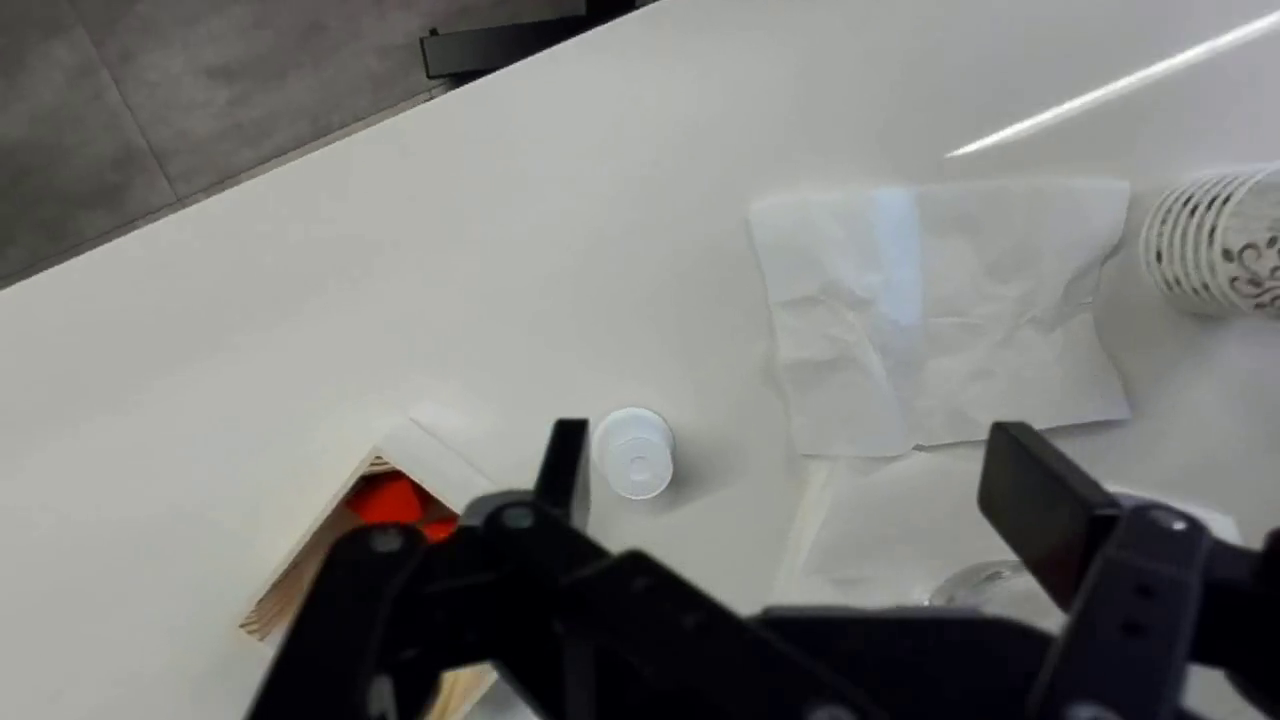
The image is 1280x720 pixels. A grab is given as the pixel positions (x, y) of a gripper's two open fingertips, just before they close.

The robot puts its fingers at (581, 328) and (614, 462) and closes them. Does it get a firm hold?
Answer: No

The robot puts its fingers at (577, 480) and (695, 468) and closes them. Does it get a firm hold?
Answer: Yes

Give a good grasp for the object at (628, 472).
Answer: [[585, 458], [688, 436]]

